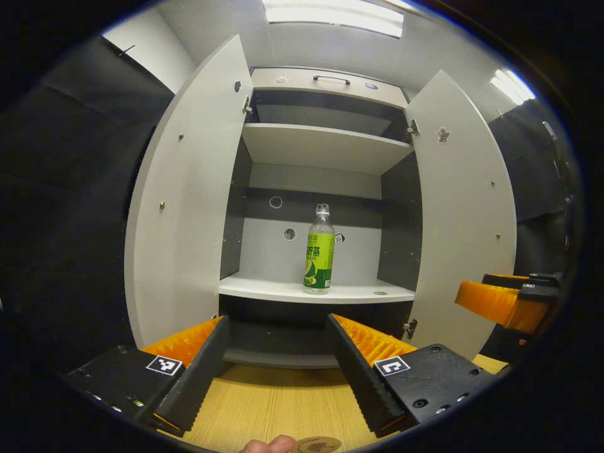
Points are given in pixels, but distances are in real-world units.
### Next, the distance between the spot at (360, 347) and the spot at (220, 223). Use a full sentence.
The vector from the spot at (360, 347) to the spot at (220, 223) has a length of 32.4 cm.

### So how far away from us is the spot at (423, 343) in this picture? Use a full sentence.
Seen from the camera, the spot at (423, 343) lies at a depth of 30.3 cm.

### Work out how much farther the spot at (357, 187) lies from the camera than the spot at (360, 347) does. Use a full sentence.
Relative to the camera, the spot at (357, 187) is deeper than the spot at (360, 347) by 57.3 cm.

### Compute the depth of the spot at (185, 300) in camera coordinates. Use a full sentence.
The distance from the camera to the spot at (185, 300) is 21.4 cm.

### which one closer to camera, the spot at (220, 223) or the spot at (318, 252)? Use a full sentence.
Between the spot at (220, 223) and the spot at (318, 252), the one more in the foreground is the spot at (220, 223).

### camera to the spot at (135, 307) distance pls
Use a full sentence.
In this image, the depth of the spot at (135, 307) is roughly 11.6 cm.

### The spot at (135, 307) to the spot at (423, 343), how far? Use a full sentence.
The spot at (135, 307) and the spot at (423, 343) sit about 49.7 cm from each other.

